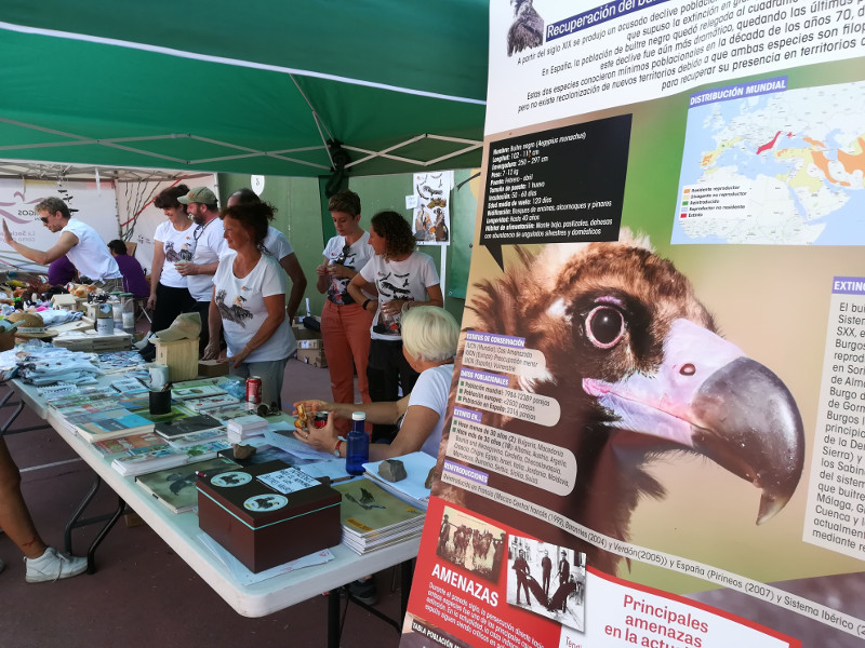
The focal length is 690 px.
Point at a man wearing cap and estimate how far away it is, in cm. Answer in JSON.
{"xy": [202, 250], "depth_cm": 403.0}
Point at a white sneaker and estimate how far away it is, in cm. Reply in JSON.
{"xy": [53, 566], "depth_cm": 265.1}
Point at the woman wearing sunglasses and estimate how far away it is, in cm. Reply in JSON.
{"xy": [342, 304], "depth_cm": 382.3}
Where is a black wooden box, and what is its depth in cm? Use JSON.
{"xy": [267, 516], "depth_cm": 151.3}
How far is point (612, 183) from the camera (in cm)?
121.0
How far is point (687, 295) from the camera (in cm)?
112.7
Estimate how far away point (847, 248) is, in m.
1.02
